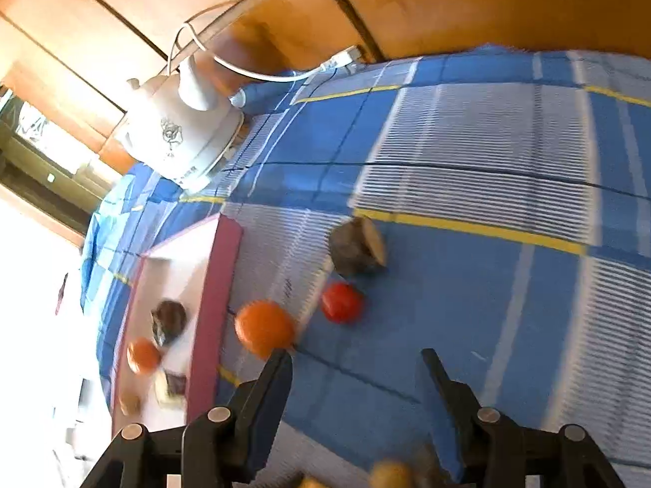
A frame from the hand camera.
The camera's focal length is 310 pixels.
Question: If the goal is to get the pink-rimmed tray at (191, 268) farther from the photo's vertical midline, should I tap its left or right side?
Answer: right

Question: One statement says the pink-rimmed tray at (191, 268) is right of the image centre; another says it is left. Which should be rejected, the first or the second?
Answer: the first

